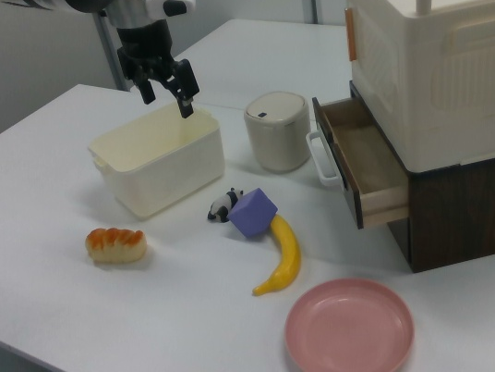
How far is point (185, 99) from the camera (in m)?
0.90
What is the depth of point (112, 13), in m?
0.81
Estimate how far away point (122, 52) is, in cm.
91.4
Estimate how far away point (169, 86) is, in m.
0.88
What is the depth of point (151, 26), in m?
0.84
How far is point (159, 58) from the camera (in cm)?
86.6
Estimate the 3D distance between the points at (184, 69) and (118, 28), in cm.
11.5
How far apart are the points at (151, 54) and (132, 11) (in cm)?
7.4
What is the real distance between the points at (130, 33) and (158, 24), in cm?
4.3
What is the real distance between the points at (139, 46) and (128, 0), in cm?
7.5
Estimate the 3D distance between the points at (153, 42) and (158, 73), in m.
0.06
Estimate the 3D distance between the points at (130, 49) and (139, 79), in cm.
8.2
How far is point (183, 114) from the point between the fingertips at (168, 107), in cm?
5.1
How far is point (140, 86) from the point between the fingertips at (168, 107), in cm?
5.9
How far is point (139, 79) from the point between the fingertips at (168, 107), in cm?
6.8
